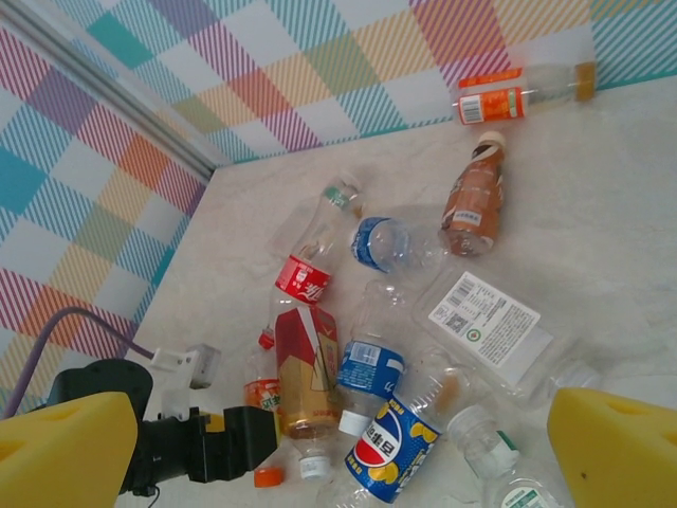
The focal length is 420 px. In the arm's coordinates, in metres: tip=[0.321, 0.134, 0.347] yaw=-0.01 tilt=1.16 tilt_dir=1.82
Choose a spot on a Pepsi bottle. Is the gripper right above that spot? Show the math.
Pepsi bottle: at (398, 439)
Where the gripper would land: below the picture
Offset right in the picture ~ -0.104 m
Offset up in the picture ~ 0.058 m
Picture right, in the arm's axes = (cos(yaw), sin(yaw)) = (cos(-0.01), sin(-0.01)) = (1.000, -0.010)
Picture up, in the arm's axes = (-sin(yaw), cos(yaw)) = (0.010, 1.000)
Move = offset right * picture right + offset up * picture up = -0.104 * (1.000, -0.010) + 0.058 * (0.010, 1.000) = (-0.103, 0.059) m
Target = tip + move = (0.321, 0.134) + (-0.103, 0.059) = (0.218, 0.193) m
Distance to move = sqrt((-0.103)**2 + 0.059**2) = 0.119 m
Lined up (within 0.02 m)? 0.119 >= 0.02, so no
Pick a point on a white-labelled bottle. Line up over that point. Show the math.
White-labelled bottle: at (515, 482)
Where the gripper would land: below the picture
Offset right in the picture ~ -0.015 m
Offset up in the picture ~ 0.019 m
Picture right, in the arm's axes = (cos(yaw), sin(yaw)) = (cos(-0.01), sin(-0.01)) = (1.000, -0.010)
Picture up, in the arm's axes = (-sin(yaw), cos(yaw)) = (0.010, 1.000)
Move = offset right * picture right + offset up * picture up = -0.015 * (1.000, -0.010) + 0.019 * (0.010, 1.000) = (-0.015, 0.019) m
Target = tip + move = (0.321, 0.134) + (-0.015, 0.019) = (0.306, 0.153) m
Distance to move = sqrt((-0.015)**2 + 0.019**2) = 0.024 m
Lined up already (within 0.02 m)? 0.024 >= 0.02, so no
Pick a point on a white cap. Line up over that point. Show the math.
White cap: at (315, 468)
Where the gripper would land: below the picture
Offset right in the picture ~ -0.207 m
Offset up in the picture ~ 0.048 m
Picture right, in the arm's axes = (cos(yaw), sin(yaw)) = (cos(-0.01), sin(-0.01)) = (1.000, -0.010)
Picture up, in the arm's axes = (-sin(yaw), cos(yaw)) = (0.010, 1.000)
Move = offset right * picture right + offset up * picture up = -0.207 * (1.000, -0.010) + 0.048 * (0.010, 1.000) = (-0.207, 0.050) m
Target = tip + move = (0.321, 0.134) + (-0.207, 0.050) = (0.114, 0.184) m
Distance to move = sqrt((-0.207)**2 + 0.050**2) = 0.213 m
Lined up already (within 0.02 m)? 0.213 >= 0.02, so no
